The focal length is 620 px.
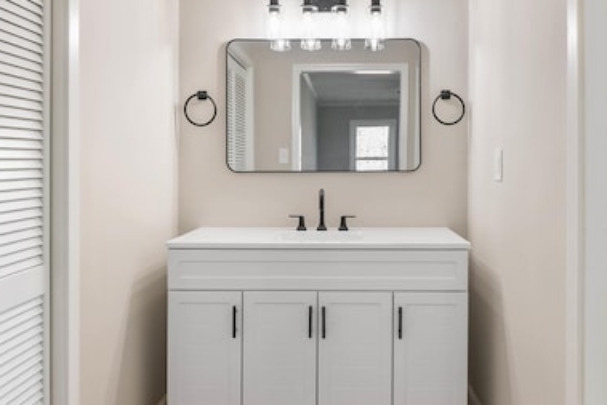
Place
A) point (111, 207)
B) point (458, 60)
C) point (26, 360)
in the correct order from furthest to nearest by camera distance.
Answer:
point (458, 60) > point (111, 207) > point (26, 360)

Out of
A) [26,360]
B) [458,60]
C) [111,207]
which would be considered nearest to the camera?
[26,360]

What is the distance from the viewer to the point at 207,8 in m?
3.01

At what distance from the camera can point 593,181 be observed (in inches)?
59.3

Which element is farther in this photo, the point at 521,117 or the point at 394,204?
the point at 394,204

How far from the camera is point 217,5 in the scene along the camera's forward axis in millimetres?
3007

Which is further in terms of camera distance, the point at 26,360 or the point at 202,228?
the point at 202,228

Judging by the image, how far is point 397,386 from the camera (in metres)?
2.49

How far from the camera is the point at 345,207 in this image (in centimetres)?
306

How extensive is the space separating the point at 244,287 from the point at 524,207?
44.6 inches

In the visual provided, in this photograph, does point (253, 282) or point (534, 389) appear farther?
point (253, 282)

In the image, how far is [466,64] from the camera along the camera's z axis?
2947mm

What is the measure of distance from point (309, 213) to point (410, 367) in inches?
36.8

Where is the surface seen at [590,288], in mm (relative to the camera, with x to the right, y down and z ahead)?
(721, 217, 1521)

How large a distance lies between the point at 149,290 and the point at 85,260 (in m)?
0.68

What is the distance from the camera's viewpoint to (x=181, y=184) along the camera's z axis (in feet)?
10.1

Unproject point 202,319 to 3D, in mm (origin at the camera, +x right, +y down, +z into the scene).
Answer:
(-400, 464, 2514)

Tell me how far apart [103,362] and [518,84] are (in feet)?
5.65

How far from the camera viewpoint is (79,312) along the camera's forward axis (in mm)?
1950

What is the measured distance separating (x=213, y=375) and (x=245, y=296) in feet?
1.11

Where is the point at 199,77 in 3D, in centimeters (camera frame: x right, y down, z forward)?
(-51, -62, 303)

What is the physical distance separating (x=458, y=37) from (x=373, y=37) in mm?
426

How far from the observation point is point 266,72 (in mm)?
3020
